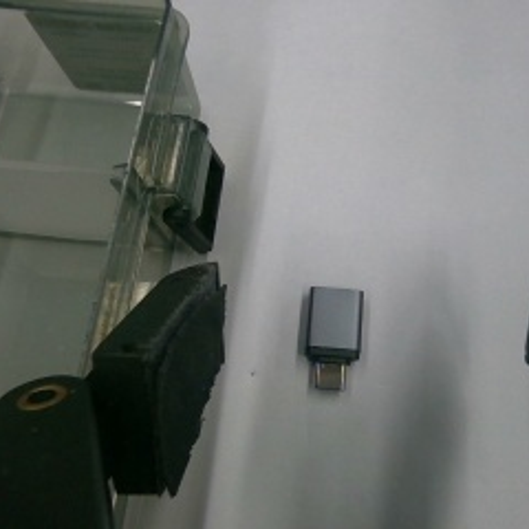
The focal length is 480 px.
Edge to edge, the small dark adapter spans 1.4 cm.
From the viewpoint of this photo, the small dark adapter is 12.7 cm away.
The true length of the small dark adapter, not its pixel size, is 2.6 cm.
